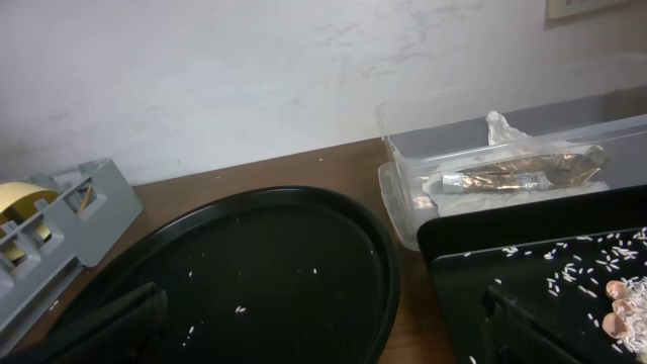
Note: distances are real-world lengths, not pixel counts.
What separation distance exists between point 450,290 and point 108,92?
64.2 centimetres

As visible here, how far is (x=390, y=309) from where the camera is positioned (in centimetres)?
26.5

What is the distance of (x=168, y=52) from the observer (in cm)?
55.6

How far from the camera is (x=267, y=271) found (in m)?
0.36

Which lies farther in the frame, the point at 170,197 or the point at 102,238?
the point at 170,197

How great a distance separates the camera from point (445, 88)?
1.870 ft

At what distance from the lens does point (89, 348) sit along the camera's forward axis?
0.07 m

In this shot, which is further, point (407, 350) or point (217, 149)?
point (217, 149)

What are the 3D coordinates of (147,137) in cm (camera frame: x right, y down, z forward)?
(-33.8, -8.6, 63.6)

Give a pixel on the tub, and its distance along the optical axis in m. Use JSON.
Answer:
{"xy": [505, 152], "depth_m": 0.279}

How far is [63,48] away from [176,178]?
0.29 m

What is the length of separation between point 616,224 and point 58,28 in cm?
80.9

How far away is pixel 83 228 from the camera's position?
1.482ft

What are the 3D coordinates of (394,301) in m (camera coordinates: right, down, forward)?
(0.062, 0.100, 0.272)

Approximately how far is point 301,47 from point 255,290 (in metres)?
0.40

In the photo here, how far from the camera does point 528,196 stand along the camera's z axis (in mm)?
310

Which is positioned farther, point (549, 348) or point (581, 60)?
point (581, 60)

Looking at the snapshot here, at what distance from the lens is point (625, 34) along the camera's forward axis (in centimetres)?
51.9
